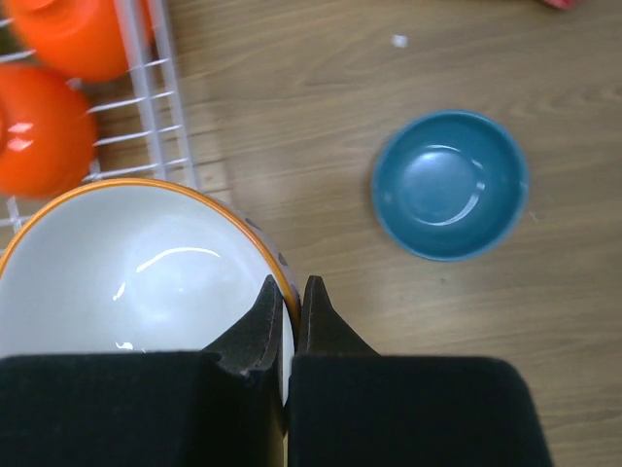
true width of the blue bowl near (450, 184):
12 centimeters
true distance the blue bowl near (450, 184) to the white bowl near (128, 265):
26 centimeters
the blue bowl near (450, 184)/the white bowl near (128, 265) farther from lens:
the blue bowl
